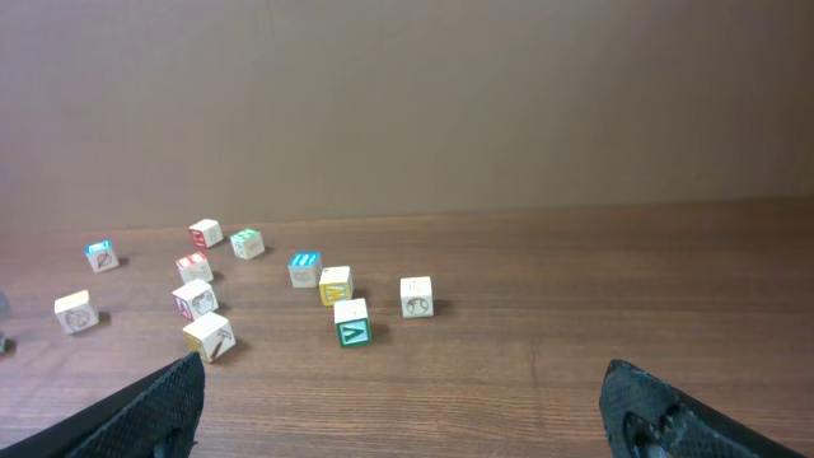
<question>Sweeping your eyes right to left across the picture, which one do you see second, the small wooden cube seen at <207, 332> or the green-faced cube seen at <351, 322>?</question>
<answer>the small wooden cube</answer>
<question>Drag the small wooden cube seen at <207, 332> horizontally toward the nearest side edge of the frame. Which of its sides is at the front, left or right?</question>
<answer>left</answer>
